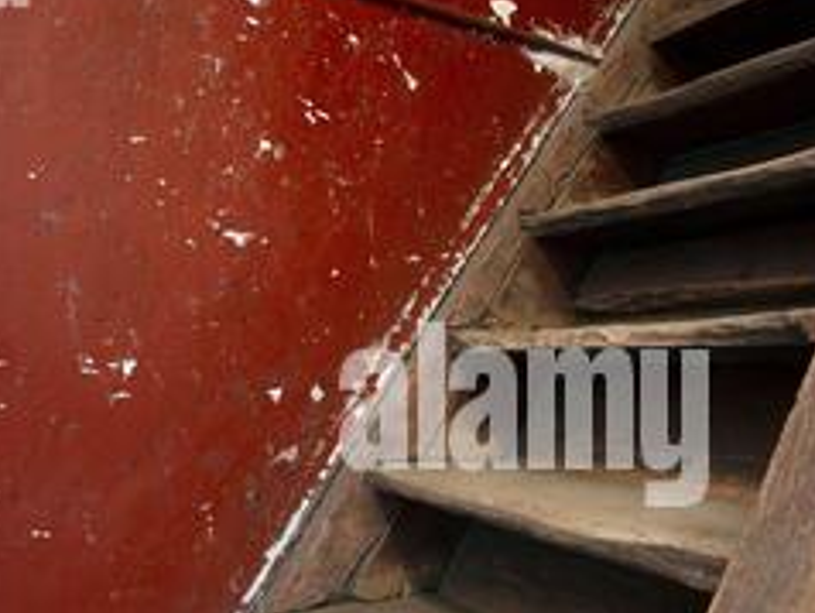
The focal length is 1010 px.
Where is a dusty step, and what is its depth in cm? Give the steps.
Pixel: (594, 515)
Edge pixels: (374, 477), (737, 542)
Apparent size = √((737 - 374)² + (542 - 477)²) = 369 px
Real size ≈ 60.6 cm
Depth = focal length × real size / apparent size = 1010 × 60.6 / 369 = 165.9 cm
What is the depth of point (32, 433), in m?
1.781
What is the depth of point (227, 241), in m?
1.978
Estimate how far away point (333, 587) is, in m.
2.128
